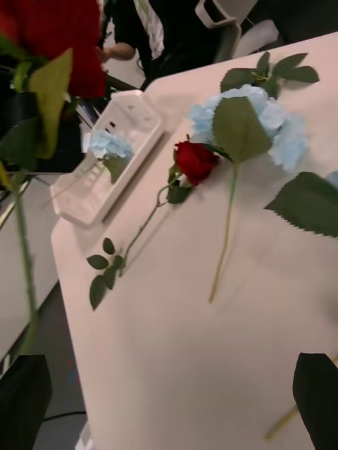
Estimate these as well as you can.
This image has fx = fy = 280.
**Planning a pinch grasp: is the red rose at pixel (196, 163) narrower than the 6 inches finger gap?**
yes

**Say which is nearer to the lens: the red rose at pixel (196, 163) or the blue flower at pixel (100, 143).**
the red rose

